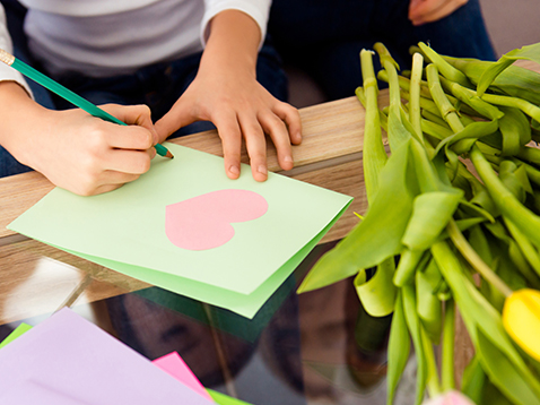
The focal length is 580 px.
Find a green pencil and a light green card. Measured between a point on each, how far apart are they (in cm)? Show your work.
Green pencil: pixel (61, 89), depth ~ 41.4 cm
Light green card: pixel (174, 266), depth ~ 38.6 cm
Difference in the image plane ~ 14.9 cm
Depth difference = 41.4 - 38.6 = 2.8 cm
Total distance = sqrt(difference in the image plane**2 + depth difference**2) = sqrt(14.9**2 + 2.8**2) = 15.2 cm
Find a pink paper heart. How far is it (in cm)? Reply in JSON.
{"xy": [211, 217], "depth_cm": 41.5}
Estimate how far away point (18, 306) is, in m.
0.404
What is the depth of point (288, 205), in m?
0.419
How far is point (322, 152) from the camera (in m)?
0.463
